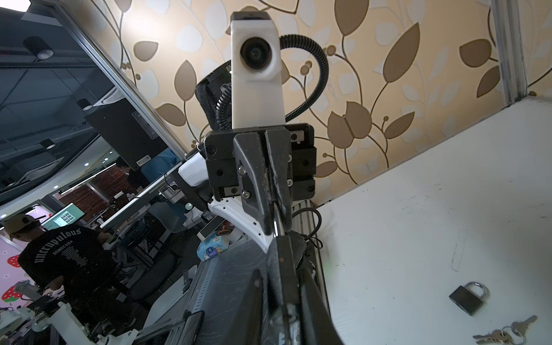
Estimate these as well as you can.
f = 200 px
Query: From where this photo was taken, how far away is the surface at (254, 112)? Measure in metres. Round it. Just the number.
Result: 0.17
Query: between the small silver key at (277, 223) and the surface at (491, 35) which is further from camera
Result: surface at (491, 35)
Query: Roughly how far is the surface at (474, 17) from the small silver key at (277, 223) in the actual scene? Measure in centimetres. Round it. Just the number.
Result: 83
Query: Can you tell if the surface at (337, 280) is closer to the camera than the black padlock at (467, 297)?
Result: No.
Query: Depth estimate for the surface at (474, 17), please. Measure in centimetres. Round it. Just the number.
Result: 53
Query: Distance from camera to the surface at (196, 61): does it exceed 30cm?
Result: Yes.
